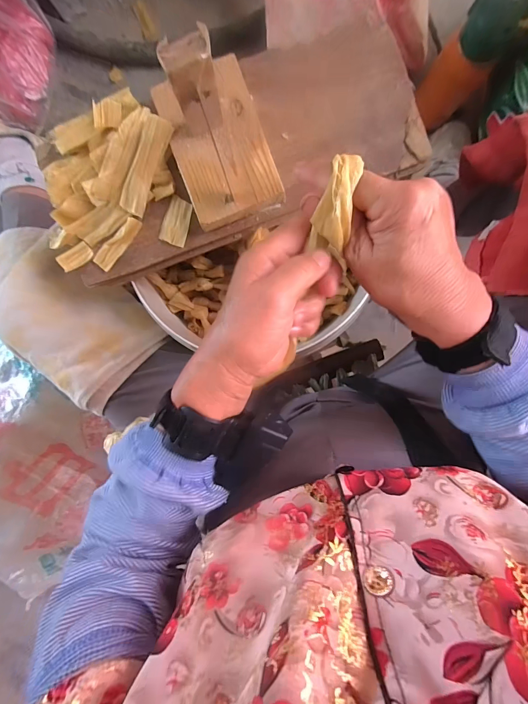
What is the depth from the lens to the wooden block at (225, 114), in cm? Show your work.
Edges: (179, 39), (245, 216)
Physical size parallel to the image plane ≈ 15.7 cm
Size in the image = √((245 - 179)² + (216 - 39)²) = 189 px
Focal length ≈ 330 px
Distance = focal length · physical size / size in the image = 330 · 15.7 / 189 = 27.4 cm
